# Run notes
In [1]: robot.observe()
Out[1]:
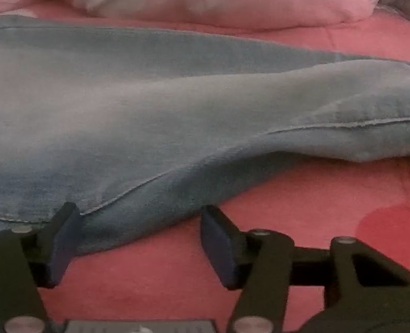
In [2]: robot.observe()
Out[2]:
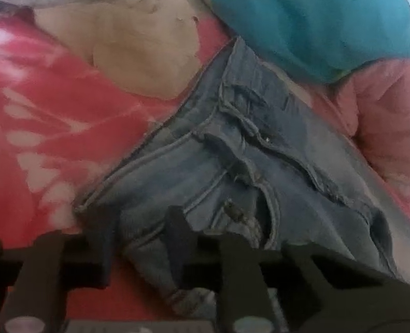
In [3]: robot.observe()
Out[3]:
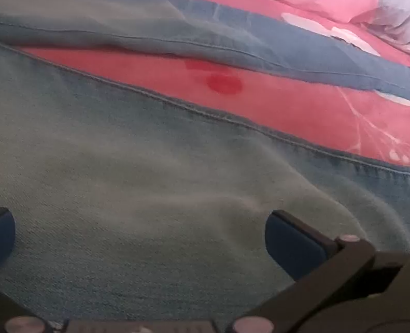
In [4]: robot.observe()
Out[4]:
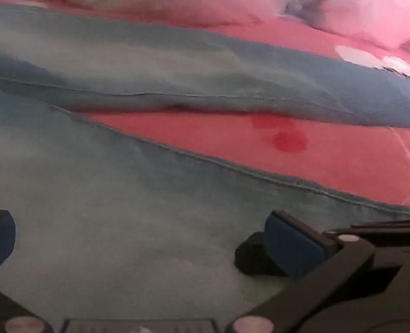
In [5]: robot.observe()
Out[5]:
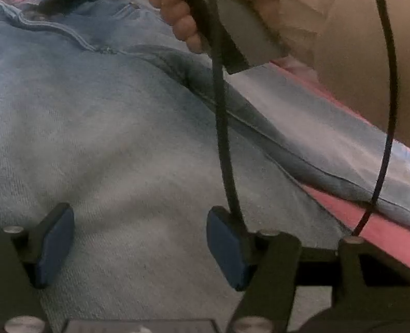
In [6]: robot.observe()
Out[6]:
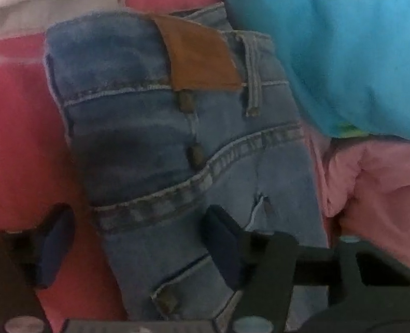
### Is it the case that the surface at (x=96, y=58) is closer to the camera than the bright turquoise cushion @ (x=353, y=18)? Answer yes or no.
Yes.

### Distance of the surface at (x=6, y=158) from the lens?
0.133 meters.

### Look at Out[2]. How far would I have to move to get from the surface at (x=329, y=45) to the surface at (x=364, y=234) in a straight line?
0.246 meters.

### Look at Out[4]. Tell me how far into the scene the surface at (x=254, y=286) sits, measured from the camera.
0.189 meters.

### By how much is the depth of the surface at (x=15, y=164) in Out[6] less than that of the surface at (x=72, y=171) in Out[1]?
0.025 meters.

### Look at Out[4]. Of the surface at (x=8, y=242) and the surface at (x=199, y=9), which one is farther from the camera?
The surface at (x=199, y=9).

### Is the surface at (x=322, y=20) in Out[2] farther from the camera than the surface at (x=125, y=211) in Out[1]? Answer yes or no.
Yes.

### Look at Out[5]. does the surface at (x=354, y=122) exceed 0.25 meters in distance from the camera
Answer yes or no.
Yes.

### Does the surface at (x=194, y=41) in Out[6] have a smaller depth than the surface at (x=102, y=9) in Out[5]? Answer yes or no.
Yes.

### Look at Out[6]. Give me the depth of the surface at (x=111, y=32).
0.142 meters.

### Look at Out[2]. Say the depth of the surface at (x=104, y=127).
0.208 meters.

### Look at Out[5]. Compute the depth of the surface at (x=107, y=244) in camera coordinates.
0.141 meters.

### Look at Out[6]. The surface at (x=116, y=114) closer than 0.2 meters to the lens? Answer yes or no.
Yes.

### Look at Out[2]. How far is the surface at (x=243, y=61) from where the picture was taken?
0.399 meters.

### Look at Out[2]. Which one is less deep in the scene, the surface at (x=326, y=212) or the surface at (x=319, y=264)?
The surface at (x=319, y=264).

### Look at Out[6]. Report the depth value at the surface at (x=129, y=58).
0.146 meters.

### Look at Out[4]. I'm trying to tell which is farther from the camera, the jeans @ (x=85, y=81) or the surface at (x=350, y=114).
The surface at (x=350, y=114).

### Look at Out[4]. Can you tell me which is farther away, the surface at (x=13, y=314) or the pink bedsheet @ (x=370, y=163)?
The pink bedsheet @ (x=370, y=163).

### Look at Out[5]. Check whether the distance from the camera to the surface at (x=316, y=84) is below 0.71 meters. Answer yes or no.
Yes.

